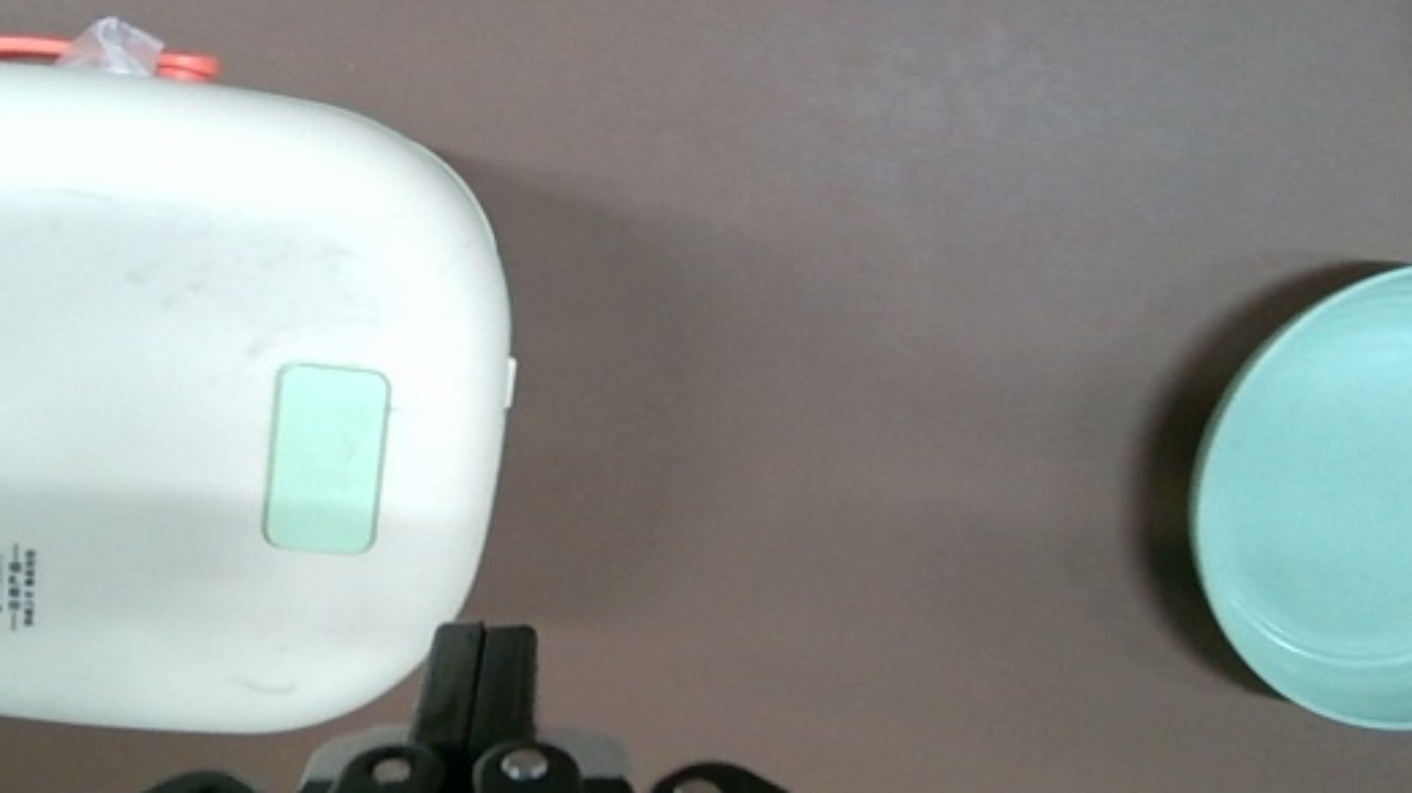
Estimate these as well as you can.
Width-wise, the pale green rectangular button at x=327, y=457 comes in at 2.5 centimetres.
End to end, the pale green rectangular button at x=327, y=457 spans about 4.6 centimetres.
